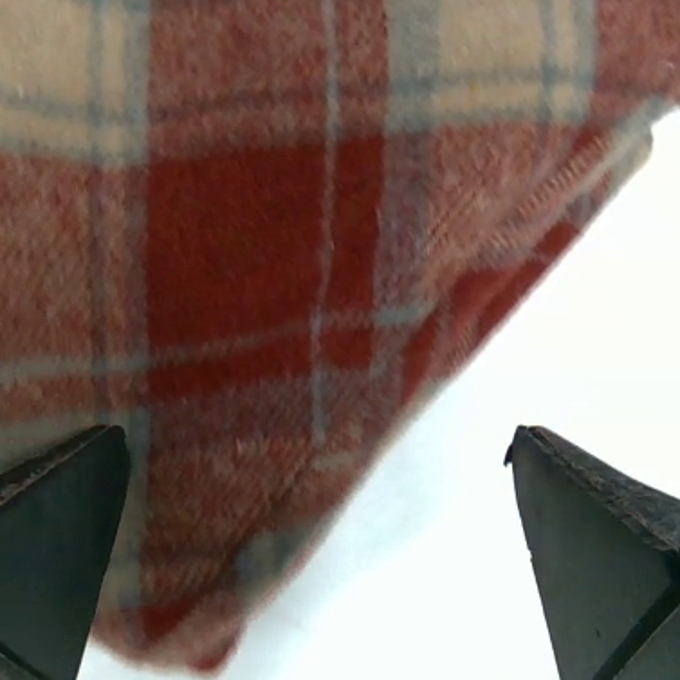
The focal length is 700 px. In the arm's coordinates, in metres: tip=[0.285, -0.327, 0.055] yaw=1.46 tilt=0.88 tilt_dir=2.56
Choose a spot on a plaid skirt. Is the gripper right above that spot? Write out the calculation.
Plaid skirt: at (215, 190)
Spot straight below the gripper: (320, 440)
Gap right in the picture: about -0.021 m
Gap up in the picture: about 0.051 m
Picture right, in the arm's axes = (cos(yaw), sin(yaw)) = (cos(1.46), sin(1.46)) = (0.111, 0.994)
Picture up, in the arm's axes = (-sin(yaw), cos(yaw)) = (-0.994, 0.111)
Move = gap right * picture right + gap up * picture up = -0.021 * (0.111, 0.994) + 0.051 * (-0.994, 0.111) = (-0.053, -0.015) m
Target = tip + move = (0.285, -0.327) + (-0.053, -0.015) = (0.232, -0.342) m
Length of the move = sqrt((-0.053)^2 + (-0.015)^2) = 0.055 m
Lined up (within 0.02 m)? 0.055 >= 0.02, so no
